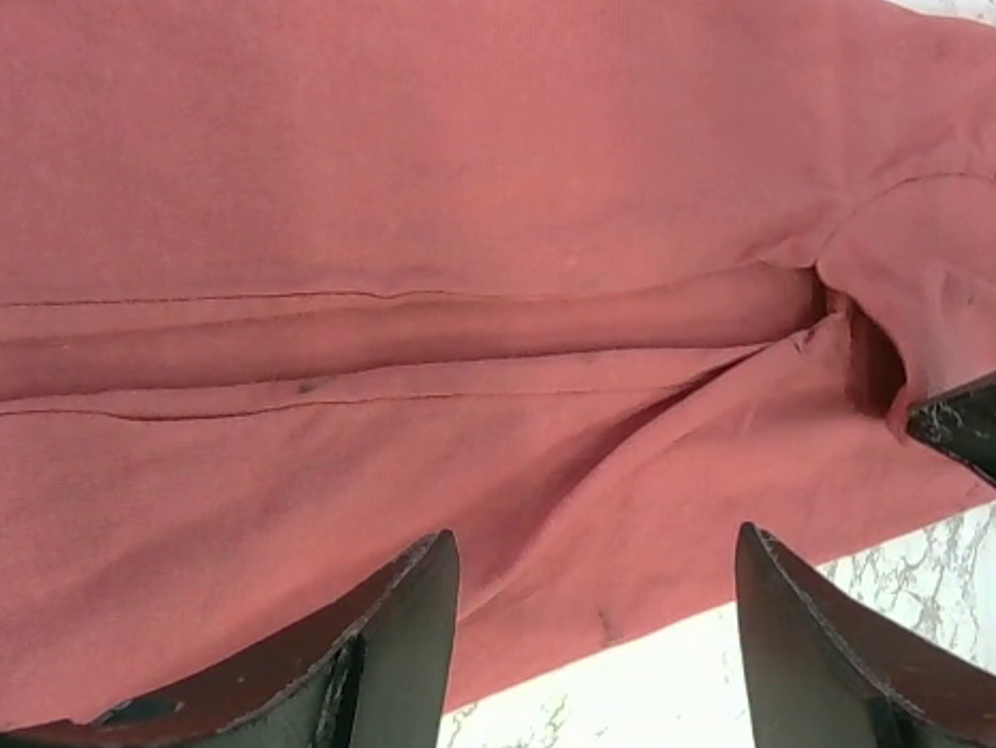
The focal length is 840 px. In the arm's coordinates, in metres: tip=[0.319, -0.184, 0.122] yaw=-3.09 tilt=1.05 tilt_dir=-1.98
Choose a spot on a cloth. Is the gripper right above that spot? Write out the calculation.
Cloth: pixel (573, 251)
Where the gripper would land: (356, 519)
Error right in the image ≈ 0.072 m
Error up in the image ≈ 0.085 m
Image right, in the arm's axes = (cos(yaw), sin(yaw)) = (cos(-3.09), sin(-3.09)) = (-0.999, -0.052)
Image up, in the arm's axes = (-sin(yaw), cos(yaw)) = (0.052, -0.999)
Move = error right × image right + error up × image up = 0.072 × (-0.999, -0.052) + 0.085 × (0.052, -0.999) = (-0.068, -0.089) m
Goal = tip + move = (0.319, -0.184) + (-0.068, -0.089) = (0.251, -0.273) m
Length of the move = √((-0.068)² + (-0.089)²) = 0.112 m
Lined up (within 0.02 m)? 0.112 ≥ 0.02, so no
